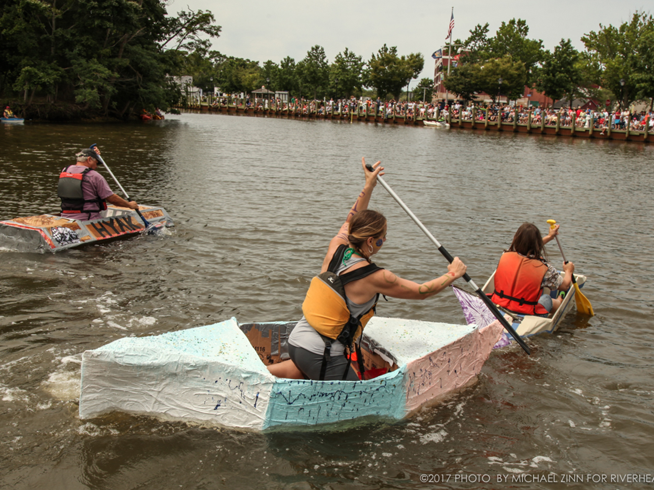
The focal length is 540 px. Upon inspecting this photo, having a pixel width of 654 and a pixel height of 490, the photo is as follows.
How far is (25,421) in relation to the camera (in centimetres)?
449

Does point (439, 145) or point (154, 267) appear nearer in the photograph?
point (154, 267)

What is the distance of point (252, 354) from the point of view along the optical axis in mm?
4522

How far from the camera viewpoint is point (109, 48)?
3878cm

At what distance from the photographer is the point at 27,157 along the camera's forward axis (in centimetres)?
1981

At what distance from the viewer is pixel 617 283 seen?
914cm

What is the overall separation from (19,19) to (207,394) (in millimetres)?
38830

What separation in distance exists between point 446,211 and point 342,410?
10.6 m

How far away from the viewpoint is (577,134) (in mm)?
45292

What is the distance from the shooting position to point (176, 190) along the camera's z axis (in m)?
15.5

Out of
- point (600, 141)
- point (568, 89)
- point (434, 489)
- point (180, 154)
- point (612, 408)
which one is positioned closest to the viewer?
point (434, 489)

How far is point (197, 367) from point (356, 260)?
1501 mm

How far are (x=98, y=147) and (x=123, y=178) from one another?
8463 mm

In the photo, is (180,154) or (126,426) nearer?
(126,426)

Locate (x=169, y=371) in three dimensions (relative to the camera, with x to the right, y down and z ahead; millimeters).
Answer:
(-1236, 992, 4251)

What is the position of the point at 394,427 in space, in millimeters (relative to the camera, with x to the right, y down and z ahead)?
(591, 1605, 4775)

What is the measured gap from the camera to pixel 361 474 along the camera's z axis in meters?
4.20

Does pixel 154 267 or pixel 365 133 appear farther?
pixel 365 133

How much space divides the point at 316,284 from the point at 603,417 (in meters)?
3.22

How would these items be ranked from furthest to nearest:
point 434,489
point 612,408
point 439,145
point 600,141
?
point 600,141
point 439,145
point 612,408
point 434,489

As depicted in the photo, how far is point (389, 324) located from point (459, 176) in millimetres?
16215

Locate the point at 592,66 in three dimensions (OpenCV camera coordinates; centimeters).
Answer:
(3382, -2272, 6893)

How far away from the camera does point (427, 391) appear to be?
198 inches
